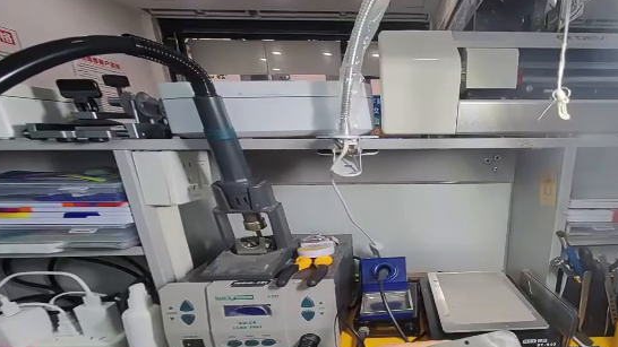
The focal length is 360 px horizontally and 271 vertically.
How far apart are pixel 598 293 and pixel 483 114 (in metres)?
0.34

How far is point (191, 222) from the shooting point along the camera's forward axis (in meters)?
0.64

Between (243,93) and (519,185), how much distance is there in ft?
1.50

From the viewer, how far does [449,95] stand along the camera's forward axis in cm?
39.4

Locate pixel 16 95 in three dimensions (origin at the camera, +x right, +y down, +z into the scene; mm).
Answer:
(-325, -112, 579)

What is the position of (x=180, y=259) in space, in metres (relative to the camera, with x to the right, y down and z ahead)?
(-0.168, 0.161, 0.556)

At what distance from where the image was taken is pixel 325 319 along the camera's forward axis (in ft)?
1.34

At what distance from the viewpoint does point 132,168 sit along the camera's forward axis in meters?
0.52

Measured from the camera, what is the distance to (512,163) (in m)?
0.56

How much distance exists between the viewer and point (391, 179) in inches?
25.18

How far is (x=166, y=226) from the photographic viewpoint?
547mm

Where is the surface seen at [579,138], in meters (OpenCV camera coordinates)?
(0.324, -0.063, 0.382)

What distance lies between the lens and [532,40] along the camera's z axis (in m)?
0.42

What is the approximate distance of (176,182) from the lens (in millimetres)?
519
